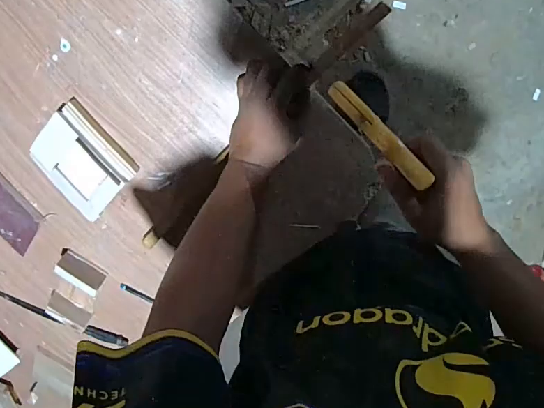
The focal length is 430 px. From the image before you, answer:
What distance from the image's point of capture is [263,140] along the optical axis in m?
0.517

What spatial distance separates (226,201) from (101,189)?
21.1 cm

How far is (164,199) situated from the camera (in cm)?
62.7

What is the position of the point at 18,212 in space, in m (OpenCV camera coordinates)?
(-0.417, 0.028, 0.613)

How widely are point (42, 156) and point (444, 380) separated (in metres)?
0.563

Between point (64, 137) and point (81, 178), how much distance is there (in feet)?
0.198

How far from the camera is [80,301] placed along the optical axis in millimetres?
689

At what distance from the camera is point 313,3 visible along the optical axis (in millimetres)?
1166

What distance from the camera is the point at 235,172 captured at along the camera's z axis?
513mm

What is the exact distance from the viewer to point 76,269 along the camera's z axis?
2.099ft

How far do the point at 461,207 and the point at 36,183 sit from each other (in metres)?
0.610

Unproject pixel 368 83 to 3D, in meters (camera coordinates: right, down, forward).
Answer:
(0.296, -0.375, 1.278)

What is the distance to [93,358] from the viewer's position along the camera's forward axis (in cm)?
32.6

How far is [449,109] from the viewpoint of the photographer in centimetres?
131.4

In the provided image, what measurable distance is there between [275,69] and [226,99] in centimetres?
9.4

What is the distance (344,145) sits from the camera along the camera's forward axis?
1.921 ft

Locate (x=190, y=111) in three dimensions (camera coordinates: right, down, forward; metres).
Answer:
(-0.113, -0.122, 0.567)
